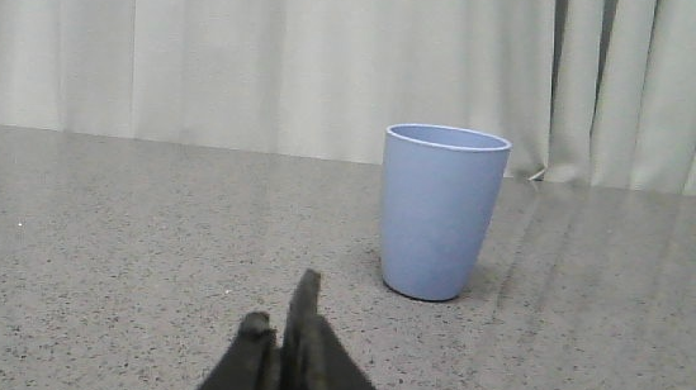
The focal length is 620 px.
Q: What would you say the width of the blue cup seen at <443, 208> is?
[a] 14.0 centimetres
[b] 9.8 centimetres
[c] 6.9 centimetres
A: c
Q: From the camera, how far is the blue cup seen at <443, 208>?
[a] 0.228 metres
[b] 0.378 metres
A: b
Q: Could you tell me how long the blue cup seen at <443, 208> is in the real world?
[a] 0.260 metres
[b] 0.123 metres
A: b
